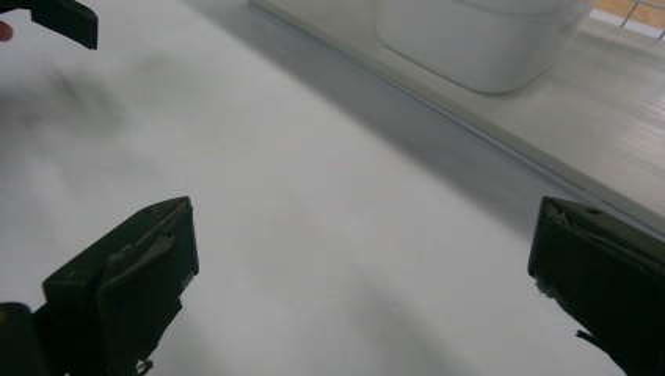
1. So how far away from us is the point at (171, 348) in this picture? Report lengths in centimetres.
roughly 15.1 centimetres
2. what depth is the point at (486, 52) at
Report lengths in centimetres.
roughly 18.7 centimetres
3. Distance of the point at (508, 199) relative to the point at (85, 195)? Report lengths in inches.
roughly 9.7 inches
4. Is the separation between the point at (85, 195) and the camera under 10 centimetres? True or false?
false
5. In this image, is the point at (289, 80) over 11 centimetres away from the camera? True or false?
true
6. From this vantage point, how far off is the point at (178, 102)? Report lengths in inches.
roughly 9.9 inches
